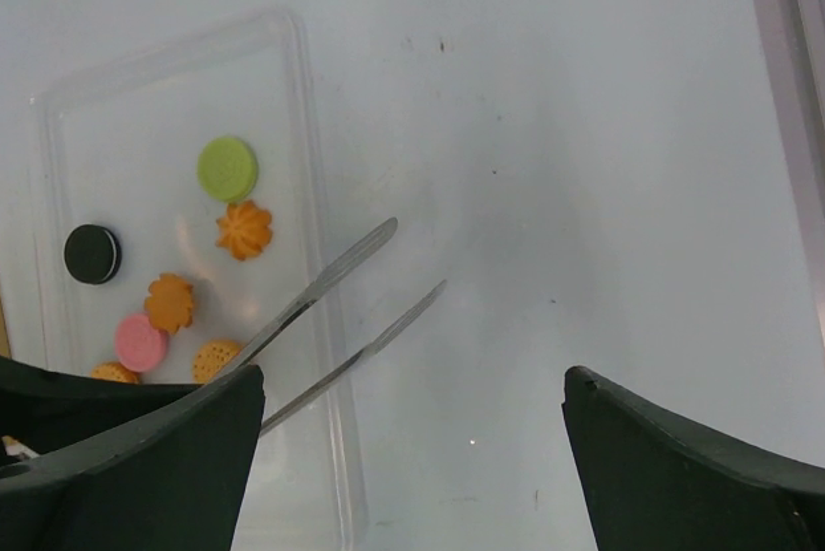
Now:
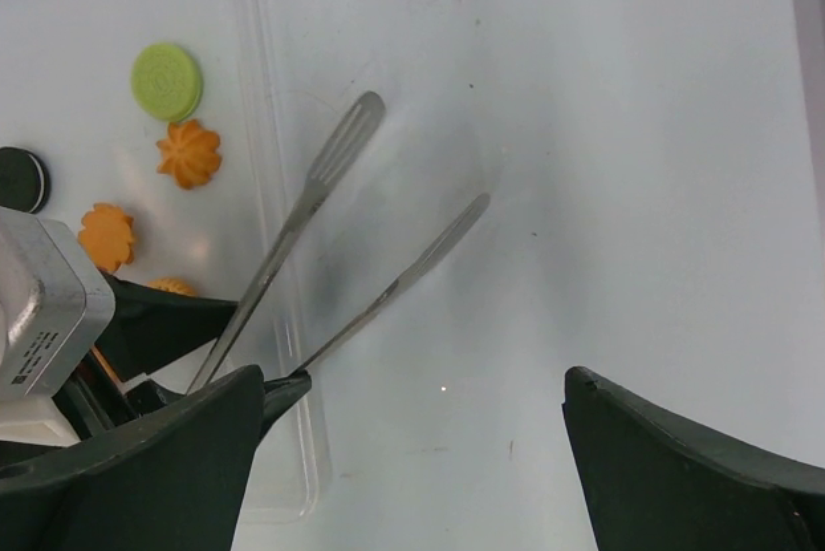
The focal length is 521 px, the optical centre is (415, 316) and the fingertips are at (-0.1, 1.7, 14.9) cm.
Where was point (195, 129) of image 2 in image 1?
[250, 209]
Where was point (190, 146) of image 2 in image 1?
[245, 224]
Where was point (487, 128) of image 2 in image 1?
[508, 207]
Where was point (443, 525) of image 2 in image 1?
out of view
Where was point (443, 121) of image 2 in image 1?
[470, 202]
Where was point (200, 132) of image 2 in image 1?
[255, 211]
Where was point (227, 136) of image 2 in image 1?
[278, 214]
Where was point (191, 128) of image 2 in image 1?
[247, 208]
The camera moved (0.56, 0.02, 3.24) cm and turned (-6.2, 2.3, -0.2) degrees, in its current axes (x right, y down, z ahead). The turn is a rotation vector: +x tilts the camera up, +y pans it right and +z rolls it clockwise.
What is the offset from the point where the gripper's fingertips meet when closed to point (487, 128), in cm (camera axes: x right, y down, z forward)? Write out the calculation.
Match in image 1: (508, 207)
Lens distortion: small
Without the rotation = (508, 207) rotated by (6.2, -2.3, 0.2) degrees = (489, 148)
Parallax in y = 148 - 128 = 20 px
Pixels from centre = 148 - 316 = -168 px
Depth = (focal length × move down - pixels from centre × move ahead) / parallax = (521 × 0.02 - (-168) × 3.24) / 20 = (10.42 - (-544.32)) / 20 = 554.74 / 20 = 27.7 cm
Right of the camera = (x - centre x) × depth / focal length = (487 - 415) × 27.7 / 521 = 3.8 cm
Down from the camera = (y - centre y) × depth / focal length = (128 - 316) × 27.7 / 521 = -10.0 cm
Offset = (right, down, depth) - fingertips = (3.8, -10.0, 27.7) - (-0.1, 1.7, 14.9) = (3.9, -11.7, 12.8) cm
Would the fingertips close on that exact spot? no
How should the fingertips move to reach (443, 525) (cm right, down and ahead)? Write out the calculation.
Match in image 1: out of view, so can't triangulate
Estimated depth ≈ 31.1 cm
Right of the camera = (x - centre x) × depth / focal length = (443 - 415) × 31.1 / 521 = 1.7 cm
Down from the camera = (y - centre y) × depth / focal length = (525 - 316) × 31.1 / 521 = 12.5 cm
Offset = (right, down, depth) - fingertips = (1.7, 12.5, 31.1) - (-0.1, 1.7, 14.9) = (1.8, 10.8, 16.2) cm
Would the fingertips close on that exact spot? no
